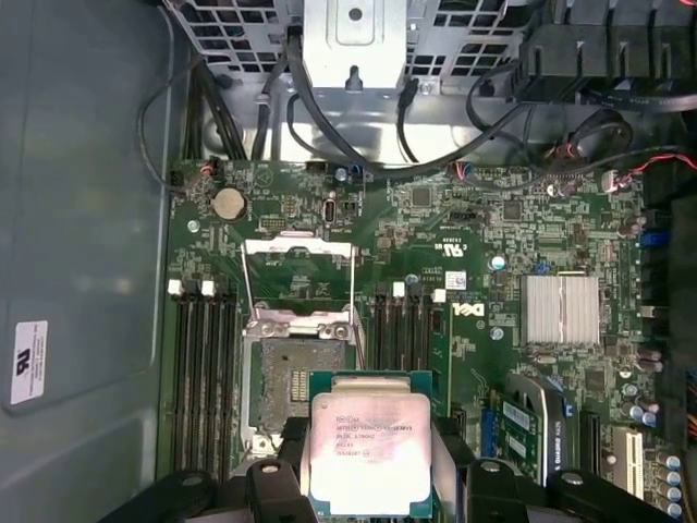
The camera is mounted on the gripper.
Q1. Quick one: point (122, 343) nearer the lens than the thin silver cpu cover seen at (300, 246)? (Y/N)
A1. Y.

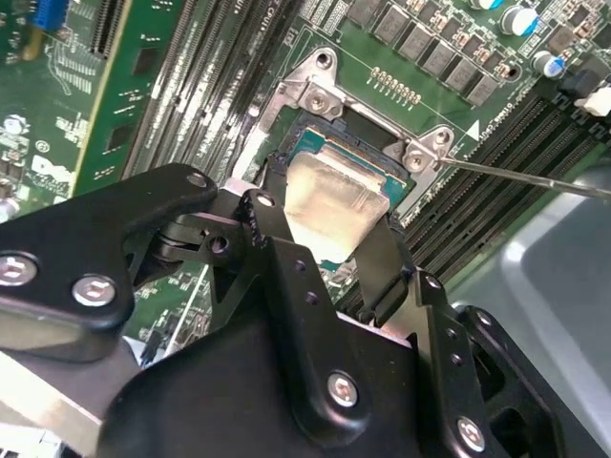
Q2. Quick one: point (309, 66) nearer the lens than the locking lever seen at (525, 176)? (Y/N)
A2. N.

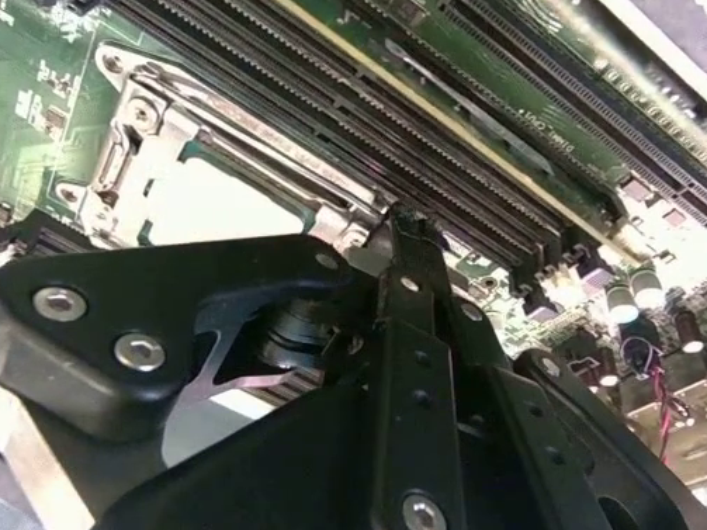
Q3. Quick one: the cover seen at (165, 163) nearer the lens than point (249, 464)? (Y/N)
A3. N.

